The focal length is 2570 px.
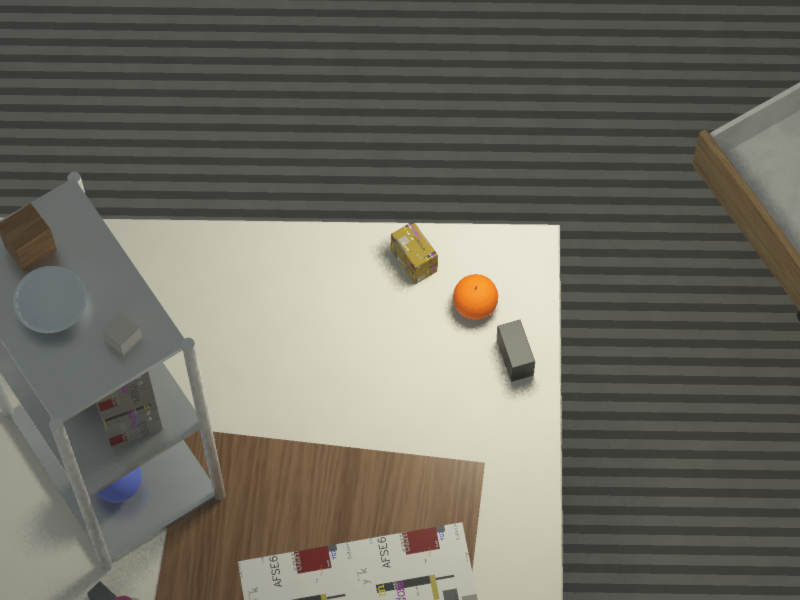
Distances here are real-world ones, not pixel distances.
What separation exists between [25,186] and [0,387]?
133.2 cm

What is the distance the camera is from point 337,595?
10.896 feet

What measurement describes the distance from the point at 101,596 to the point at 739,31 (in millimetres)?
1953

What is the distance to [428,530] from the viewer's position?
11.010ft

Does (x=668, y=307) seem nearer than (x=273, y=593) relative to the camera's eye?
No

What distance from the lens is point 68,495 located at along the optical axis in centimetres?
336.9

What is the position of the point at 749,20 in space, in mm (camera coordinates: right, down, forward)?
(644, -515, 4734)

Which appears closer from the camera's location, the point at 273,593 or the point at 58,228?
the point at 58,228

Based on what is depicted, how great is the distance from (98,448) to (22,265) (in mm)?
303

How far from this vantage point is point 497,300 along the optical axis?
345.2 centimetres

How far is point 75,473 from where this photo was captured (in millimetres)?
2999

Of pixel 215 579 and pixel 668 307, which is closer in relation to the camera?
pixel 215 579

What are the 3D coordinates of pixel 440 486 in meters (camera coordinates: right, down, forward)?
(0.053, 0.245, 3.380)

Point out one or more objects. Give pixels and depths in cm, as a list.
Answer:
- block (27, 237): 289.3 cm

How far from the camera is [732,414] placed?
442.2cm

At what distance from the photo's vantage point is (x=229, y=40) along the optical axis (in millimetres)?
4723

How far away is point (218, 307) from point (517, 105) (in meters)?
1.316

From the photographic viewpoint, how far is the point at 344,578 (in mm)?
3330
